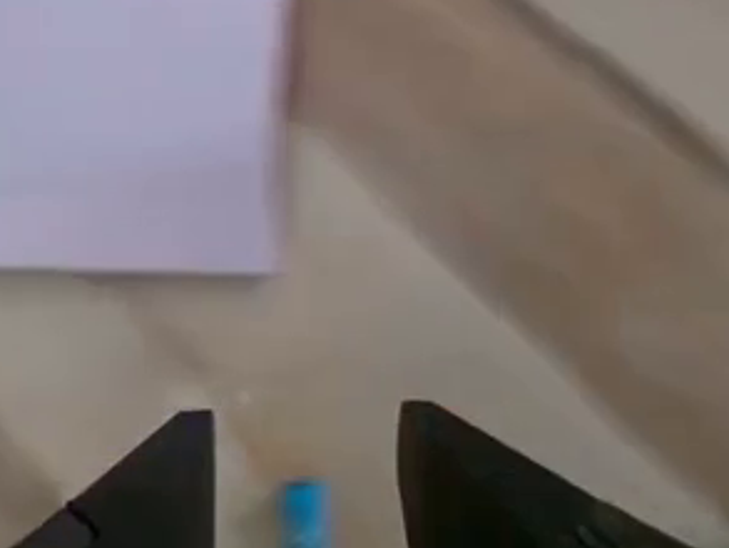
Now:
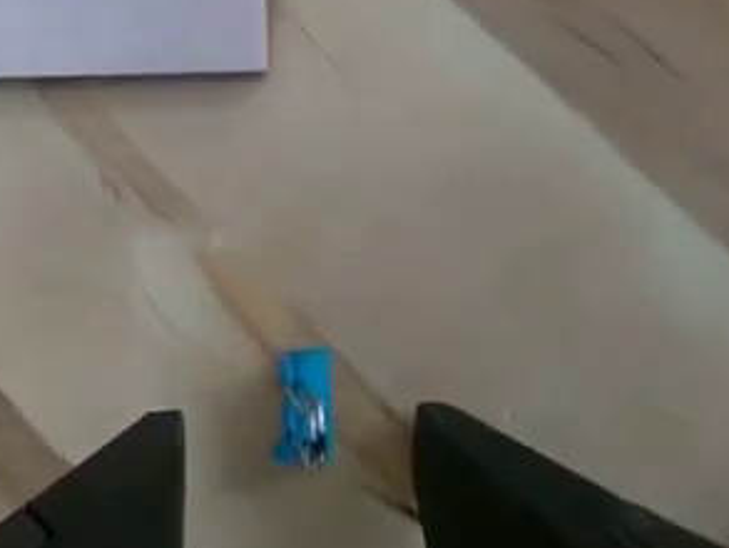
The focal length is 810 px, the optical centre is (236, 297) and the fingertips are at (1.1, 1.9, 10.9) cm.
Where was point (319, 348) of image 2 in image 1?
[314, 481]
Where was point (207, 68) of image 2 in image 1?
[227, 268]
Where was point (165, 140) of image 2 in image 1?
[199, 322]
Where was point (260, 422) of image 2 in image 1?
[269, 539]
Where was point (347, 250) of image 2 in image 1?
[333, 408]
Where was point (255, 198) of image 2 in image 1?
[265, 367]
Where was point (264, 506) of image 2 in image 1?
out of view
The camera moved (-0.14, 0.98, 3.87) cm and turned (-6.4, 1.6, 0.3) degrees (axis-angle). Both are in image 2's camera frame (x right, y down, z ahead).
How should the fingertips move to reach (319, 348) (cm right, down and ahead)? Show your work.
Match in image 1: (314, 481)
Lens distortion: small
With the camera's turn undone = (314, 481) rotated by (6.4, -1.6, -0.3) degrees = (291, 387)
Disparity in y = 387 - 348 = 39 px
Pixels from centre = 387 - 297 = 90 px
Depth = (focal length * move down - pixels from centre * move ahead) / disparity = (810 * 0.98 - 90 * 3.87) / 39 = (793.8 - 348.3) / 39 = 445.5 / 39 = 11.4 cm
Right of the camera = (x - centre x) * depth / focal length = (319 - 236) * 11.4 / 810 = 1.2 cm
Down from the camera = (y - centre y) * depth / focal length = (348 - 297) * 11.4 / 810 = 0.7 cm
Offset = (right, down, depth) - fingertips = (1.2, 0.7, 11.4) - (1.1, 1.9, 10.9) = (0.1, -1.2, 0.5) cm
Between the fingers? maybe
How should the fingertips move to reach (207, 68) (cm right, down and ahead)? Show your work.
Match in image 1: (227, 268)
Lens distortion: small
With the camera's turn undone = (227, 268) rotated by (6.4, -1.6, -0.3) degrees = (204, 177)
Disparity in y = 177 - 68 = 109 px
Pixels from centre = 177 - 297 = -120 px
Depth = (focal length * move down - pixels from centre * move ahead) / disparity = (810 * 0.98 - (-120) * 3.87) / 109 = (793.8 - (-464.4)) / 109 = 1258.2 / 109 = 11.5 cm
Right of the camera = (x - centre x) * depth / focal length = (207 - 236) * 11.5 / 810 = -0.4 cm
Down from the camera = (y - centre y) * depth / focal length = (68 - 297) * 11.5 / 810 = -3.3 cm
Offset = (right, down, depth) - fingertips = (-0.4, -3.3, 11.5) - (1.1, 1.9, 10.9) = (-1.5, -5.2, 0.6) cm
Between the fingers? no
